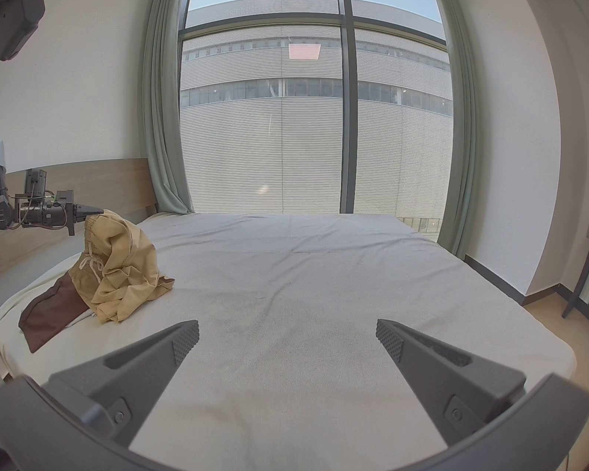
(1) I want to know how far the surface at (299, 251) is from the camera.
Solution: The surface at (299, 251) sits about 0.819m away.
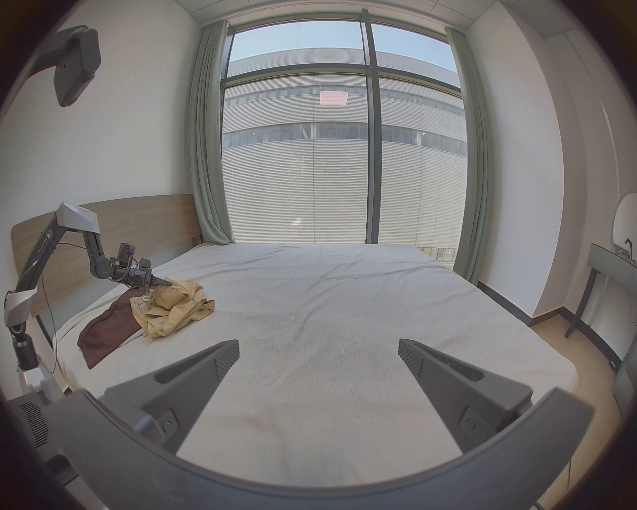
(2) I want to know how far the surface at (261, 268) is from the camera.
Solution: The surface at (261, 268) sits about 0.930m away.
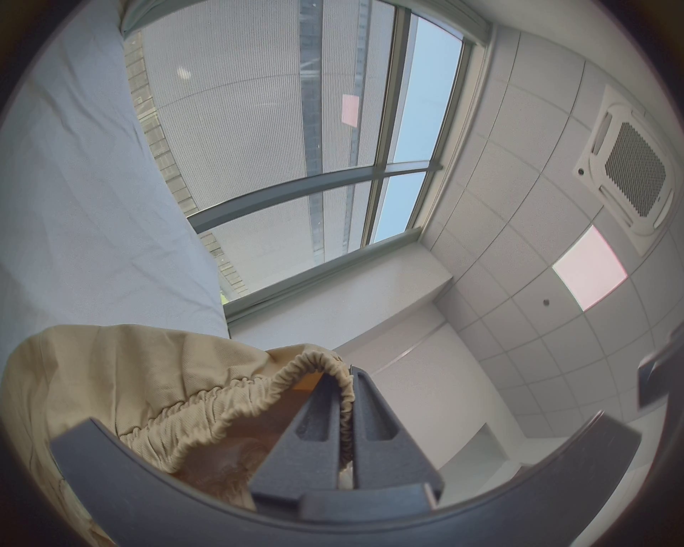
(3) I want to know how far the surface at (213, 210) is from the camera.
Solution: The surface at (213, 210) sits about 0.994m away.
